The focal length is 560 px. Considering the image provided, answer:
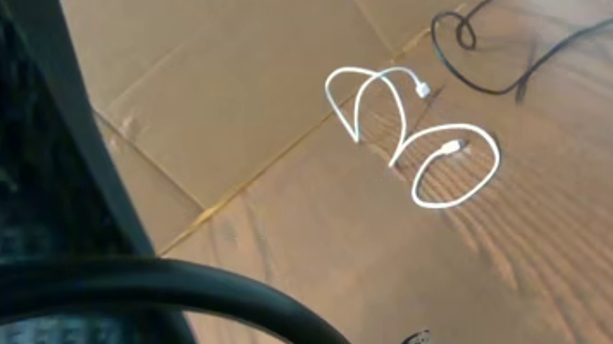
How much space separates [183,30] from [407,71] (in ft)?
1.035

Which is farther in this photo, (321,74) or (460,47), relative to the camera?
(321,74)

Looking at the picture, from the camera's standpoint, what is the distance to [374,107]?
31.77 inches

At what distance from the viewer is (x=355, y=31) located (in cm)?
84.9

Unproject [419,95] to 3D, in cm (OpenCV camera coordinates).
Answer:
(14.9, -10.0, 73.0)

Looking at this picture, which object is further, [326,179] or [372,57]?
[372,57]

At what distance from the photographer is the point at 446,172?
58.4 cm

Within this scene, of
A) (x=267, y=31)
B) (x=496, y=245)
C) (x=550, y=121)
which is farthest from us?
(x=267, y=31)

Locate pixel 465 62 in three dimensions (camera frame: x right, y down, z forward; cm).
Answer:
(21.2, -14.4, 73.1)

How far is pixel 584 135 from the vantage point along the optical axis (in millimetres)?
490

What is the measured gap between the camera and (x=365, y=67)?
0.872 m

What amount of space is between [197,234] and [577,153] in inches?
23.25

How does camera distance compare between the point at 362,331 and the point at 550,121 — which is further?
the point at 550,121

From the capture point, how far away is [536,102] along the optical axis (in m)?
0.572

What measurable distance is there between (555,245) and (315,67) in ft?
1.689

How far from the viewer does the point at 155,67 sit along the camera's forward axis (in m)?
0.809

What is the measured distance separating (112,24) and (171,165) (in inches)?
8.28

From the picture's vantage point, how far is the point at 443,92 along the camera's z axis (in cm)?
71.6

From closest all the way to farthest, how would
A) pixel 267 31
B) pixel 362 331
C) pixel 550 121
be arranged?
pixel 362 331 → pixel 550 121 → pixel 267 31

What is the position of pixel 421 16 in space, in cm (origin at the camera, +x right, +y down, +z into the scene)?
(17.8, -23.9, 86.2)

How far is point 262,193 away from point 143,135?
188mm

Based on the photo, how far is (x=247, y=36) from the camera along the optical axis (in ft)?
2.686

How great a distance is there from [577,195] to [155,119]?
1.951ft
